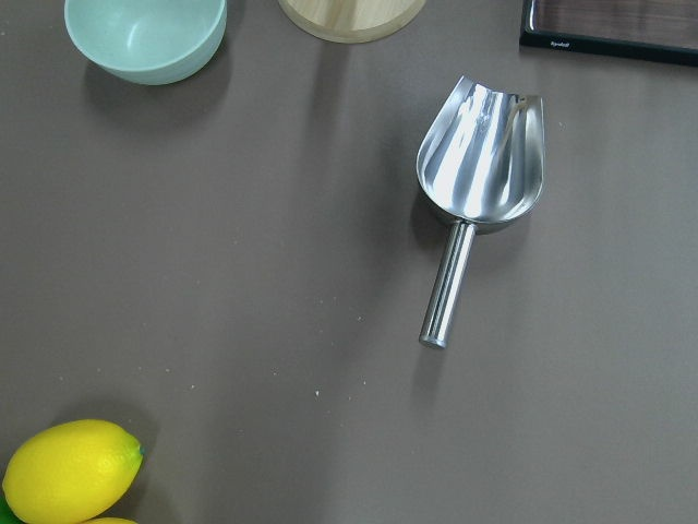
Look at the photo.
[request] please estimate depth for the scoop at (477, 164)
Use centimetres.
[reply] about 40.4 cm
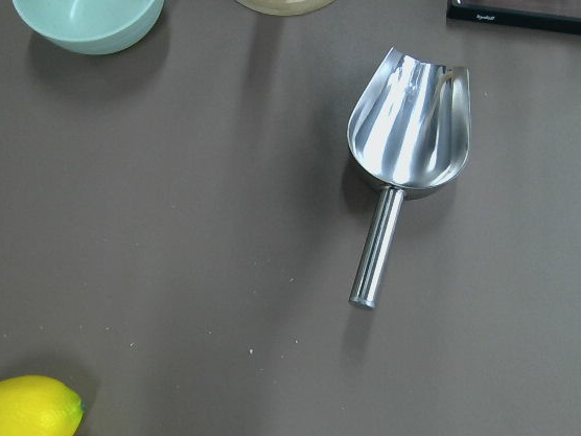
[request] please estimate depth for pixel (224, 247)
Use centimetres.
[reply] about 40.8 cm
